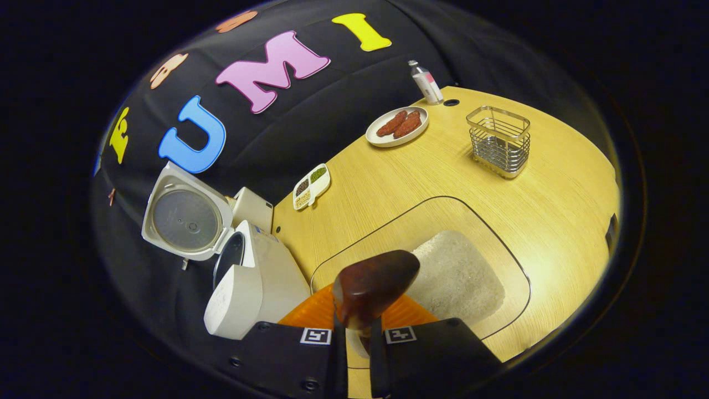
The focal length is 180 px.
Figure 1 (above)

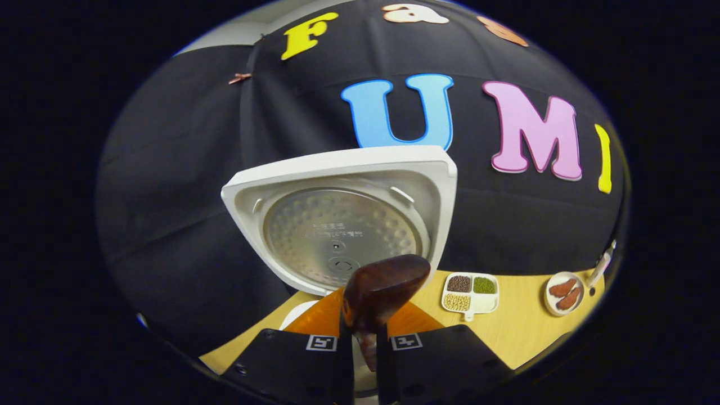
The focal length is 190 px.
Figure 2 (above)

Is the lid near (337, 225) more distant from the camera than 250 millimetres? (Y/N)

N

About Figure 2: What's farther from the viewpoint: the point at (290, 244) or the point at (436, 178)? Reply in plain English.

The point at (290, 244) is deeper.

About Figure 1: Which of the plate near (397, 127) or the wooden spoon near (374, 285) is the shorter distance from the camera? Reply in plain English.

That's the wooden spoon.

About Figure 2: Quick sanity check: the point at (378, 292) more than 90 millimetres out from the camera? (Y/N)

N

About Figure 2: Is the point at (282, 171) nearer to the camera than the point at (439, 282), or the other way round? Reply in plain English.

The closer one is the point at (282, 171).

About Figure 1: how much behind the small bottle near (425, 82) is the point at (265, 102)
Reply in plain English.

Just about 91 millimetres.

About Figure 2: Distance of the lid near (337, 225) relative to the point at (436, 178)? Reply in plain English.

Straight line: 104 millimetres.

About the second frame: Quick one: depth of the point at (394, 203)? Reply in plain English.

The depth is 150 millimetres.

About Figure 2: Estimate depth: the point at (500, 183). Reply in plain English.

It's 384 millimetres away.

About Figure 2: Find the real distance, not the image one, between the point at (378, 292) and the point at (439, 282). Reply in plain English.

My estimate is 472 millimetres.

